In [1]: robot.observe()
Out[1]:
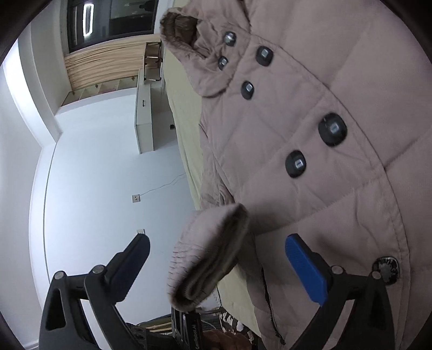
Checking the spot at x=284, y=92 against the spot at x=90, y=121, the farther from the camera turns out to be the spot at x=90, y=121.
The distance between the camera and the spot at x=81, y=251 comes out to 117.6 centimeters.
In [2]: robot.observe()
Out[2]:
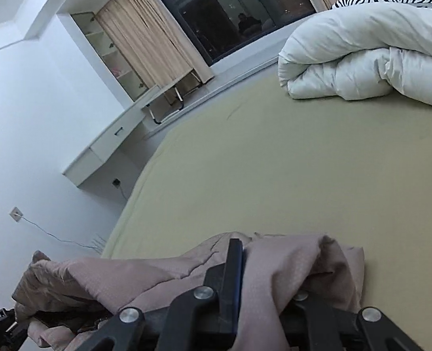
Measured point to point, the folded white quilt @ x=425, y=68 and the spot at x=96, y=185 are 226.2 centimeters apart.
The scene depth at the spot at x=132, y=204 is 94.8 centimeters.
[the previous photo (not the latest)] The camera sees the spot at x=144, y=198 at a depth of 158.6 centimeters.
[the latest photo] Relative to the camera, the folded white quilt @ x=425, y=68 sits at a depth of 31.5 centimeters.
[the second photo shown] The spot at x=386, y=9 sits 33.0 centimeters from the camera.
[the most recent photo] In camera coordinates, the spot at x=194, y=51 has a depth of 243.8 centimeters.
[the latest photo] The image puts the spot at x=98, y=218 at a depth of 190.3 centimeters.
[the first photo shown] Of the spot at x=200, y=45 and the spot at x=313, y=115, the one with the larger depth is the spot at x=200, y=45.
